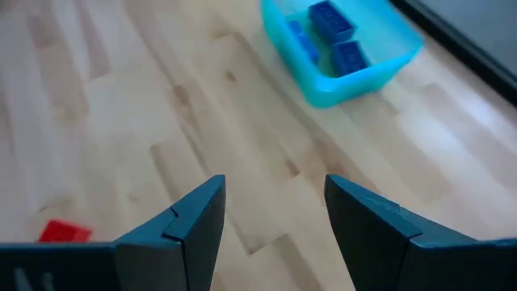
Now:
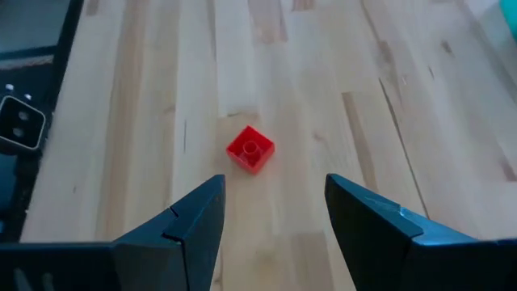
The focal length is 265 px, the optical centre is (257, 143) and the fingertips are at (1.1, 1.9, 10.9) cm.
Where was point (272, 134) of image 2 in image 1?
[89, 214]
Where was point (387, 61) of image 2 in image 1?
[183, 103]
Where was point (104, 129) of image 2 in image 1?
out of view
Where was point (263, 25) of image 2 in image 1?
[64, 103]
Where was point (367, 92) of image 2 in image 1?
[171, 138]
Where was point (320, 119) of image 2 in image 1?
[133, 180]
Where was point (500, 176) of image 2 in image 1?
[287, 175]
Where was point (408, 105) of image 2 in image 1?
[207, 139]
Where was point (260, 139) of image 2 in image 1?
[66, 228]
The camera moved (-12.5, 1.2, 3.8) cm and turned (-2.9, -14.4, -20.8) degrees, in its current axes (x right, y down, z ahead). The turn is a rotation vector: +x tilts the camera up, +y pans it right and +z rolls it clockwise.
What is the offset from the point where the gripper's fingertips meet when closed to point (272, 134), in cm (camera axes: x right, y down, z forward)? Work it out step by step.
In image 1: (89, 214)
Lens distortion: small
Corrected for the turn = (89, 214) rotated by (2.9, 14.4, 20.8) degrees = (161, 148)
Parallax in x = 161 − 272 = -111 px
Pixels from centre = 161 − 257 = -96 px
Depth = (focal length × move right − pixels from centre × move ahead) / parallax = (265 × (-12.5) − (-96) × 3.8) / (-111) = (-3312.5 − (-364.8)) / (-111) = -2947.7 / (-111) = 26.6 cm
Right of the camera = (x − centre x) × depth / focal length = (272 − 257) × 26.6 / 265 = 1.5 cm
Down from the camera = (y − centre y) × depth / focal length = (134 − 143) × 26.6 / 265 = -0.9 cm
From the fingertips = (right, down, depth) − fingertips = (1.5, -0.9, 26.6) − (1.1, 1.9, 10.9) = (0.4, -2.8, 15.7) cm
Between the fingers? no
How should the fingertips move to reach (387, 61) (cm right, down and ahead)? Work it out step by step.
In image 1: (183, 103)
Lens distortion: small
Corrected for the turn = (183, 103) rotated by (2.9, 14.4, 20.8) degrees = (270, 79)
Parallax in x = 270 − 387 = -117 px
Pixels from centre = 270 − 257 = 13 px
Depth = (focal length × move right − pixels from centre × move ahead) / parallax = (265 × (-12.5) − 13 × 3.8) / (-117) = (-3312.5 − 49.4) / (-117) = -3361.9 / (-117) = 28.7 cm
Right of the camera ≈ 14.2 cm
Down from the camera ≈ -9.1 cm
From the fingertips = (right, down, depth) − fingertips = (14.2, -9.1, 28.7) − (1.1, 1.9, 10.9) = (13.1, -11.0, 17.8) cm
Between the fingers? no
